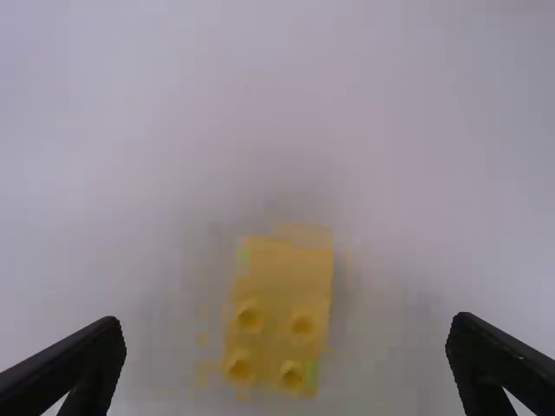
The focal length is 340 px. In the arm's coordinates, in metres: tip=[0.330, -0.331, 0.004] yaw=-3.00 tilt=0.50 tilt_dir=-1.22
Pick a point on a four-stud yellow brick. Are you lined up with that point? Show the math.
Four-stud yellow brick: at (282, 321)
Going straight down, the gripper lands at: (291, 320)
Error right in the image: about -0.002 m
Error up in the image: about -0.001 m
Image right, in the arm's axes = (cos(yaw), sin(yaw)) = (cos(-3.00), sin(-3.00)) = (-0.990, -0.141)
Image up, in the arm's axes = (-sin(yaw), cos(yaw)) = (0.141, -0.990)
Move = error right * image right + error up * image up = -0.002 * (-0.990, -0.141) + (-0.001) * (0.141, -0.990) = (0.002, 0.001) m
New position = tip + move = (0.330, -0.331) + (0.002, 0.001) = (0.332, -0.330) m
Length of the move = sqrt(0.002^2 + 0.001^2) = 0.002 m
Lined up (within 0.02 m)? 0.002 < 0.02, so yes
